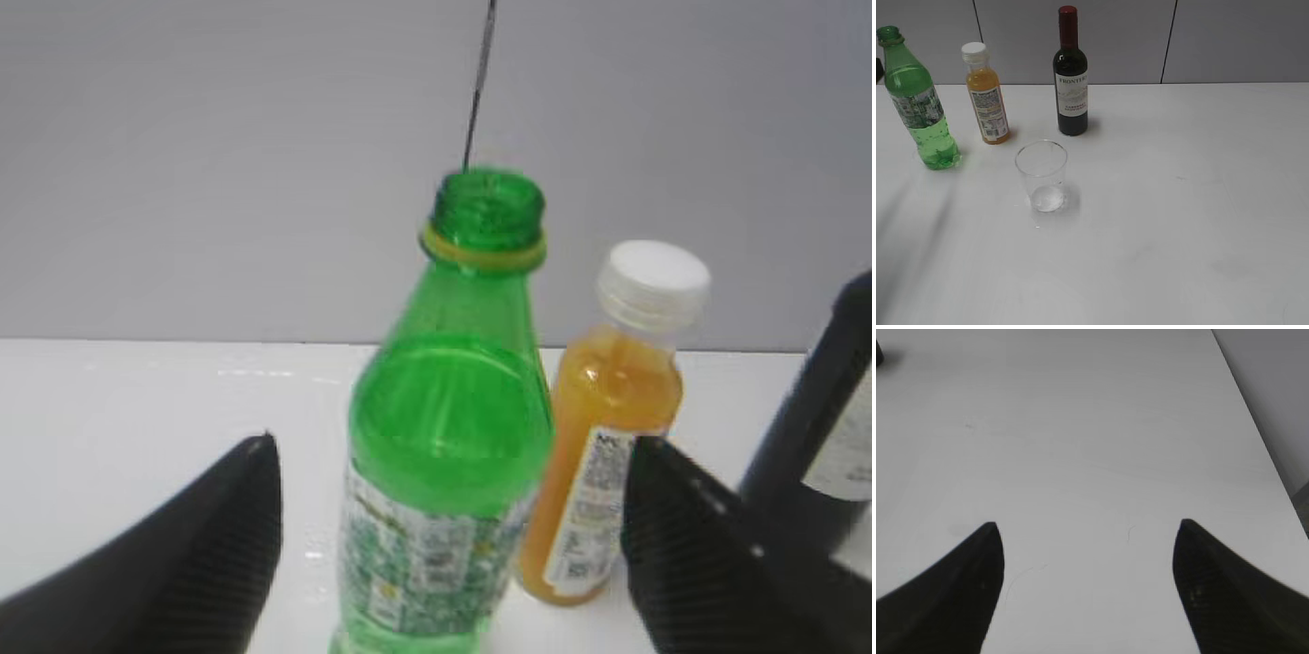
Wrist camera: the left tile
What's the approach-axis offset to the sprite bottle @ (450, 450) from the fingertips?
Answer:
4.8 centimeters
